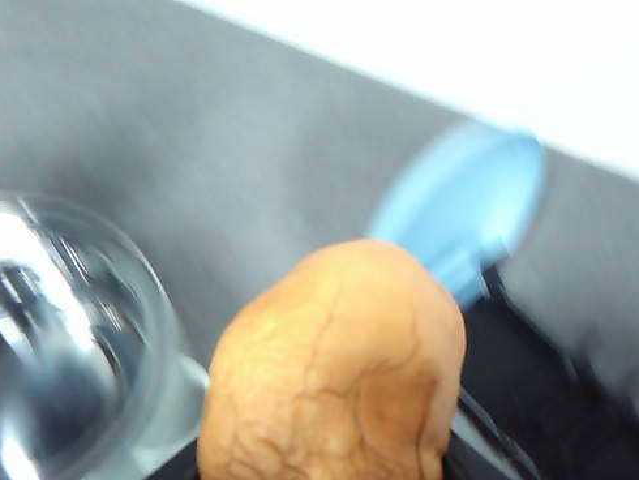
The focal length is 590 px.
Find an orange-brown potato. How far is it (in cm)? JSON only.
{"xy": [330, 438], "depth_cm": 9.7}
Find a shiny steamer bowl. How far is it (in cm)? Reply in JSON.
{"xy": [11, 378], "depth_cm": 46.3}
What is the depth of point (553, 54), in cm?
59.2
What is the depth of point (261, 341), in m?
0.105
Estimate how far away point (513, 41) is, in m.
0.599
